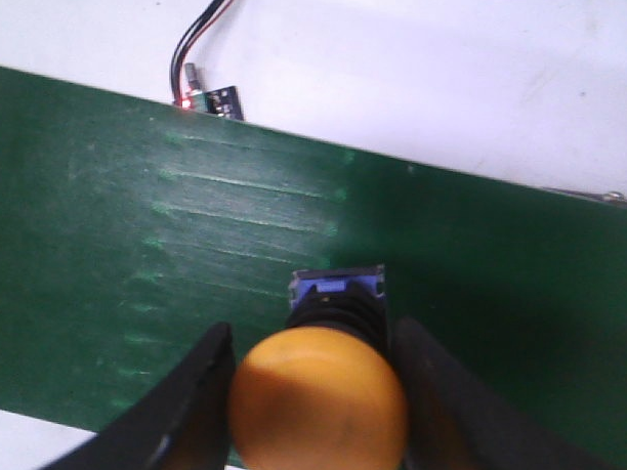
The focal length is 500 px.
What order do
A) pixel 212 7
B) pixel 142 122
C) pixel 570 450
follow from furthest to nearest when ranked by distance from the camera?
1. pixel 212 7
2. pixel 142 122
3. pixel 570 450

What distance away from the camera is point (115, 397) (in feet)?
0.741

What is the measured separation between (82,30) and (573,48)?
0.857 ft

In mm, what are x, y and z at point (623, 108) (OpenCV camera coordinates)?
(161, -66, 264)

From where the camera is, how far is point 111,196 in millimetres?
215

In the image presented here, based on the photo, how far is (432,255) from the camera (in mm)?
210

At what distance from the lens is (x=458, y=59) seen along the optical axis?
26.7 cm

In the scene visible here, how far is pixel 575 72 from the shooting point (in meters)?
0.264

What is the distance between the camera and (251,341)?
0.719ft

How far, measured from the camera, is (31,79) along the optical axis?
21.0 centimetres

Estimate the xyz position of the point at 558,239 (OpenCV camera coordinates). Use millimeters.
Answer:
(99, 2, 206)

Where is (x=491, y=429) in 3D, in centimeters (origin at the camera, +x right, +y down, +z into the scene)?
(2.5, 2.7, 7.2)

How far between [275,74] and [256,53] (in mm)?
15

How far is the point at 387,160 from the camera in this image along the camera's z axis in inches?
8.09

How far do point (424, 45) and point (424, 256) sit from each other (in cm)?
12.4

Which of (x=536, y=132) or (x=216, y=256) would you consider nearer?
(x=216, y=256)

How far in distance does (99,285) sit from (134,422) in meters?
0.159

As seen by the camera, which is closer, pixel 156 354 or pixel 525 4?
pixel 156 354

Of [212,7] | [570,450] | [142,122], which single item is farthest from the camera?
[212,7]

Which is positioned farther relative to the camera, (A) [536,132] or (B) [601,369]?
(A) [536,132]

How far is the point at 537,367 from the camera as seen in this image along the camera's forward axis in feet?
0.702

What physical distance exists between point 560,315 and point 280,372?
0.157 metres

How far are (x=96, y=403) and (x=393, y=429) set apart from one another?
0.176 meters
